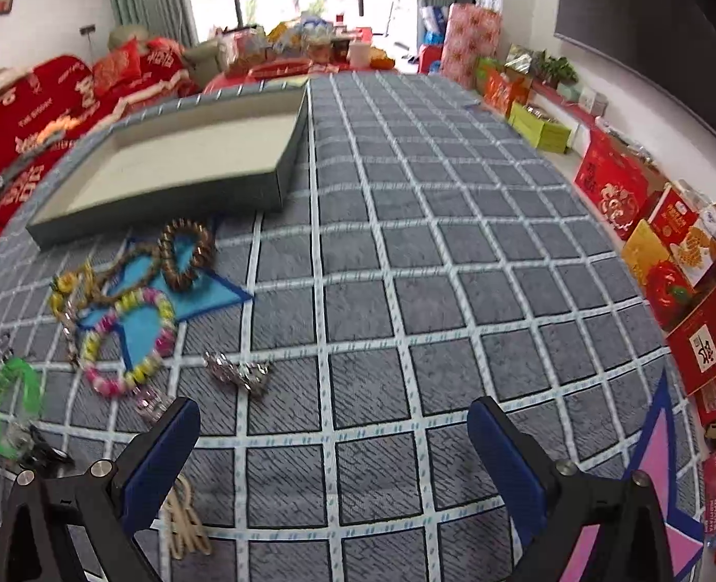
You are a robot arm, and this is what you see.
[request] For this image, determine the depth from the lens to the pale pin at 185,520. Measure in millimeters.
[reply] 95 millimeters.
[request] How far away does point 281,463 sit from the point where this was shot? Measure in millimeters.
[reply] 115 millimeters.
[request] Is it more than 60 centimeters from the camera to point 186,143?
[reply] No.
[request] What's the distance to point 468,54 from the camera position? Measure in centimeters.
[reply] 183.0 centimeters.
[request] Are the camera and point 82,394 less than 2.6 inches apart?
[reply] No.
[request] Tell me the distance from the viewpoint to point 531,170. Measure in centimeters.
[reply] 26.2 centimeters.
